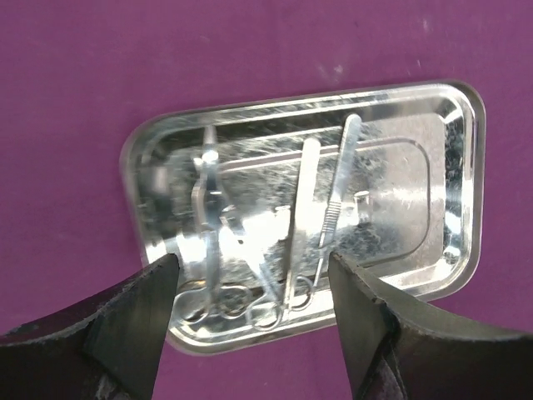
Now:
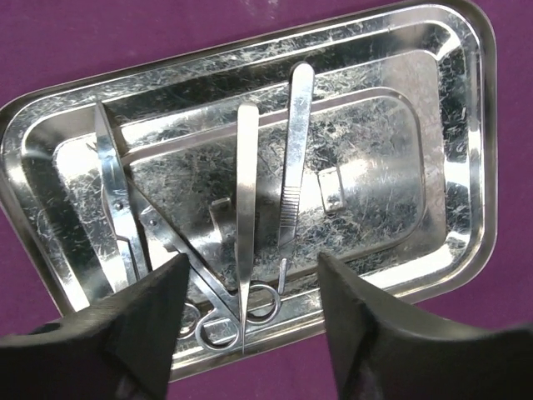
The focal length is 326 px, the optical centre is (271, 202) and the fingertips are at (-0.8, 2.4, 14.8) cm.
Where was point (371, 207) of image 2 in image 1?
[389, 224]
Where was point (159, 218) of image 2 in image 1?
[236, 216]
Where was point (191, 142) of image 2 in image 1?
[268, 161]
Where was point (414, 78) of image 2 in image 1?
[428, 133]
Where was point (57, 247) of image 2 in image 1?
[155, 230]
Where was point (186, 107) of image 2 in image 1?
[269, 136]
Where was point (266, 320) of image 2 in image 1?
[302, 308]
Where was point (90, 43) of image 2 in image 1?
[212, 84]
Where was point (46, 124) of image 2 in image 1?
[170, 136]
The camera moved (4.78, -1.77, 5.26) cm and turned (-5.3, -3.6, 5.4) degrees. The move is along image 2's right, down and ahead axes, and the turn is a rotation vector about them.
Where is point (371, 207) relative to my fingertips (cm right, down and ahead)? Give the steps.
Same point in image 1: (389, 224)
Lens distortion: small
Without the rotation = (389, 224) rotated by (5.3, 3.6, -5.4) degrees = (413, 182)
Disparity in x = 413 - 371 = 42 px
Pixels from centre = 413 - 271 = 142 px
Depth = (focal length * move right - pixels from centre * move ahead) / disparity = (326 * 4.78 - 142 * 5.26) / 42 = (1558.28 - 746.92) / 42 = 811.36 / 42 = 19.3 cm
Right of the camera = (x - centre x) * depth / focal length = (371 - 271) * 19.3 / 326 = 5.9 cm
Down from the camera = (y - centre y) * depth / focal length = (207 - 202) * 19.3 / 326 = 0.3 cm
From the fingertips = (right, down, depth) - fingertips = (5.9, 0.3, 19.3) - (-0.8, 2.4, 14.8) = (6.7, -2.1, 4.5) cm
Is that point where the fingertips would close? no
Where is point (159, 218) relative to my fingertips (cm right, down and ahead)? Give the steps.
Same point in image 1: (236, 216)
Lens distortion: small
Without the rotation = (236, 216) rotated by (5.3, 3.6, -5.4) degrees = (257, 188)
Disparity in x = 257 - 159 = 98 px
Pixels from centre = 257 - 271 = -14 px
Depth = (focal length * move right - pixels from centre * move ahead) / disparity = (326 * 4.78 - (-14) * 5.26) / 98 = (1558.28 - (-73.64)) / 98 = 1631.92 / 98 = 16.7 cm
Right of the camera = (x - centre x) * depth / focal length = (159 - 271) * 16.7 / 326 = -5.7 cm
Down from the camera = (y - centre y) * depth / focal length = (218 - 202) * 16.7 / 326 = 0.8 cm
From the fingertips = (right, down, depth) - fingertips = (-5.7, 0.8, 16.7) - (-0.8, 2.4, 14.8) = (-4.9, -1.6, 1.9) cm
Is that point where the fingertips would close? no
